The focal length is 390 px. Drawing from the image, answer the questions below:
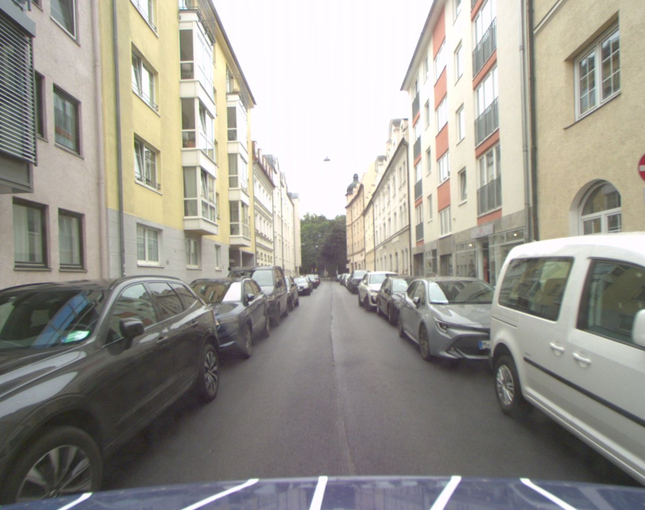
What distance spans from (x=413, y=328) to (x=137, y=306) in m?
5.13

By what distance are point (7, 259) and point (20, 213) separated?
1033mm

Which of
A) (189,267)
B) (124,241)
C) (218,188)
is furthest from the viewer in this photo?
(218,188)

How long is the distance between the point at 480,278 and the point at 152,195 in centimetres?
1252

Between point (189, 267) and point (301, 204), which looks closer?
point (189, 267)

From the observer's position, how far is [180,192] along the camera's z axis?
1537 cm

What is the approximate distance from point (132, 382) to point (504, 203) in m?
12.9

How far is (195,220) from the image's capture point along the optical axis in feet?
51.0

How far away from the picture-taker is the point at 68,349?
13.4 ft

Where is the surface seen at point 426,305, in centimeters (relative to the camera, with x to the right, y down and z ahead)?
(190, 93, 714)

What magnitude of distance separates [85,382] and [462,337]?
16.4 ft

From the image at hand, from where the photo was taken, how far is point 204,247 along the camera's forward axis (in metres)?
18.0

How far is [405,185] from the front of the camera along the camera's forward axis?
30.7 metres

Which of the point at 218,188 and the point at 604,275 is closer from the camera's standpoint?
the point at 604,275

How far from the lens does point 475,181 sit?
15.9m

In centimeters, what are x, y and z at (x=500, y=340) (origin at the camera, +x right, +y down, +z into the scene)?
(190, 91, 414)

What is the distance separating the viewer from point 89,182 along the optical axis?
969cm

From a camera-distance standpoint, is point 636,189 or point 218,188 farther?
point 218,188

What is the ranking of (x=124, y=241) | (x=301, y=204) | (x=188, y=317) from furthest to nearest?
(x=301, y=204), (x=124, y=241), (x=188, y=317)

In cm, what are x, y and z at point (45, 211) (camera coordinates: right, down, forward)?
(-568, -86, 817)

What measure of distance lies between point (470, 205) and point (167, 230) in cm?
1191

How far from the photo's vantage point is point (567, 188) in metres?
9.74

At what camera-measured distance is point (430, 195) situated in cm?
2291
